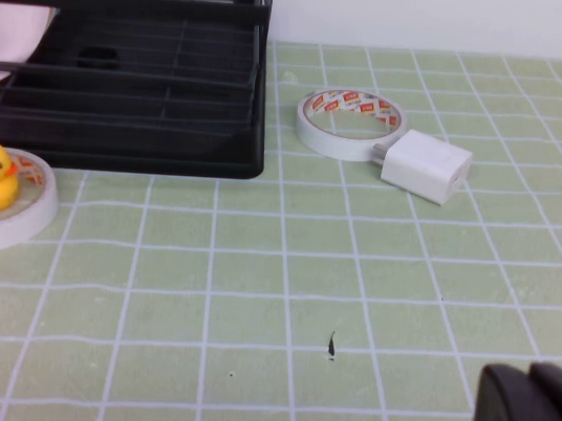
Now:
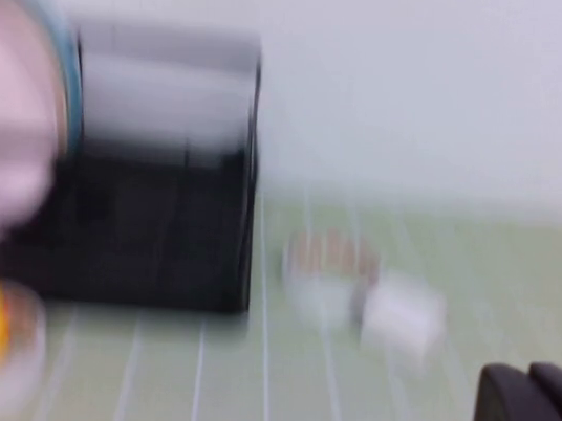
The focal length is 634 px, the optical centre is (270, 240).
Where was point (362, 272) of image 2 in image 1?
[382, 121]
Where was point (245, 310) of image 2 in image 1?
[260, 160]
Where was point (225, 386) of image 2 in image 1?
[242, 236]
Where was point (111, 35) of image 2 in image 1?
out of view
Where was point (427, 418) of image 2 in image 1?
[446, 267]
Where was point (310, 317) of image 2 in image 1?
[328, 168]
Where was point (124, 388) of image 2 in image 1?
[138, 236]
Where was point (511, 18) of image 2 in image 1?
out of view
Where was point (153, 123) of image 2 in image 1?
out of view
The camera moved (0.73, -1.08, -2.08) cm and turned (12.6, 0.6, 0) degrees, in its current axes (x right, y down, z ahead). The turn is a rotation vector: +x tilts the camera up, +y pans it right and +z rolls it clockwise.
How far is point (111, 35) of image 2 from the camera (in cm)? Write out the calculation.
Same point in image 1: out of view, so can't triangulate
Depth ≈ 65.7 cm
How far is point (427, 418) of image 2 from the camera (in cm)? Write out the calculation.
Same point in image 1: (446, 267)
Lens distortion: small
Corrected for the turn = (446, 267) rotated by (-12.6, -0.6, 0) degrees = (445, 410)
Parallax in x = 445 - 427 = 18 px
Pixels from centre = 445 - 270 = 175 px
Depth = (focal length * move right - pixels from centre * move ahead) / parallax = (634 * 0.73 - 175 * (-2.08)) / 18 = (462.82 - (-364)) / 18 = 826.82 / 18 = 45.9 cm
